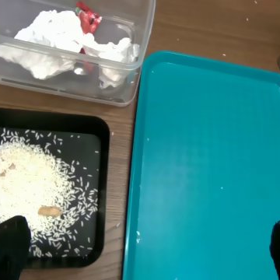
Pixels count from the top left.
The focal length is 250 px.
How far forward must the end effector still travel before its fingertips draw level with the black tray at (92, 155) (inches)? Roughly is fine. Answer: About 10 in
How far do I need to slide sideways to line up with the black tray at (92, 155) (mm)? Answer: Left 83 mm
